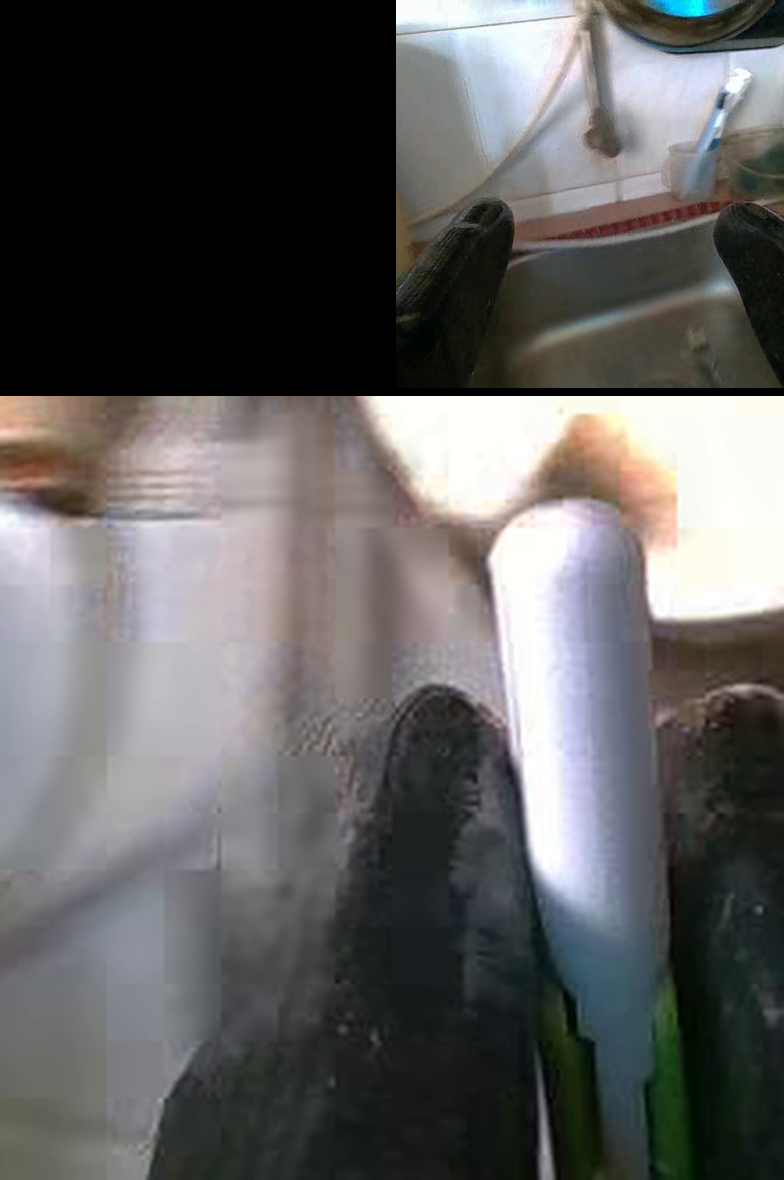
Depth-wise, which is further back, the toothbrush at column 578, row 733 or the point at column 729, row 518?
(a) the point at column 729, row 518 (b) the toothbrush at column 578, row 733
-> a
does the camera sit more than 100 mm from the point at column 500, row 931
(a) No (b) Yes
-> a
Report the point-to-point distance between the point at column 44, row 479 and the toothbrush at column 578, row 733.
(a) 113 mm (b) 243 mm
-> b
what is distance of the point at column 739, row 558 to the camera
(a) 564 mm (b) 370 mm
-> b
